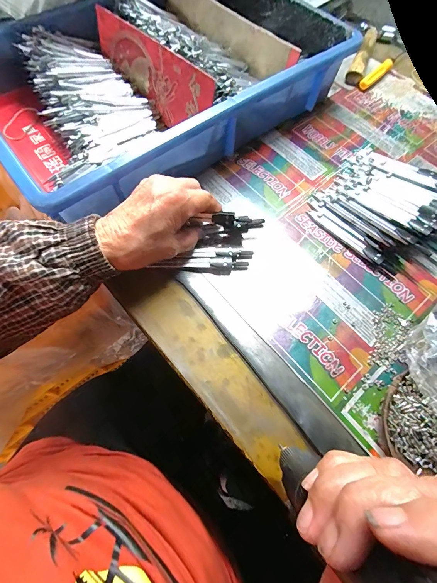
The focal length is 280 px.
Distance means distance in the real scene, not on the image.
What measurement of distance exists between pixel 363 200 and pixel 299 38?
0.270m

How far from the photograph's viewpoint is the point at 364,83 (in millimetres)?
415

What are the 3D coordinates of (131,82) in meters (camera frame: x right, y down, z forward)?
(-0.118, -0.282, 0.379)

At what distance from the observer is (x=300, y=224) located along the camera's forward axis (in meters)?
0.327

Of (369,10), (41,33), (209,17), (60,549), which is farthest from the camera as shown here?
(369,10)

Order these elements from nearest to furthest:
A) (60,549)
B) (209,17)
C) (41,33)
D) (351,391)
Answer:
1. (60,549)
2. (351,391)
3. (41,33)
4. (209,17)

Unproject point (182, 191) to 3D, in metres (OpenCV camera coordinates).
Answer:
(-0.030, -0.083, 0.233)

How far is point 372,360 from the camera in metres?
0.263

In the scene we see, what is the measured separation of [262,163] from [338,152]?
107 millimetres

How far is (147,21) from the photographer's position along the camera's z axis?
0.346 meters

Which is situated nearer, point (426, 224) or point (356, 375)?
point (356, 375)

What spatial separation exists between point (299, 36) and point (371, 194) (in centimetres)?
26.7

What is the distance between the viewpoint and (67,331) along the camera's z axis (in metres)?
0.529

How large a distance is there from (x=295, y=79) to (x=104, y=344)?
1.861 feet

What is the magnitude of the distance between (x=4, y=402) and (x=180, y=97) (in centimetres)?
59.6

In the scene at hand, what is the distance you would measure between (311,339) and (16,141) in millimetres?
437

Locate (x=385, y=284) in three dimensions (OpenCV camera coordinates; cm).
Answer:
(17.7, -0.7, 29.8)

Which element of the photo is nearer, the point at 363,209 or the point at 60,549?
the point at 60,549

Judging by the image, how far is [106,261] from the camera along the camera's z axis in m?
0.224

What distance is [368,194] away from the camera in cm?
32.0

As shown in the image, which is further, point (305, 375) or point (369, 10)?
point (369, 10)

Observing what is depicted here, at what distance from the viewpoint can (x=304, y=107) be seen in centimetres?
37.8

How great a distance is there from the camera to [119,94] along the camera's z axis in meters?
0.364
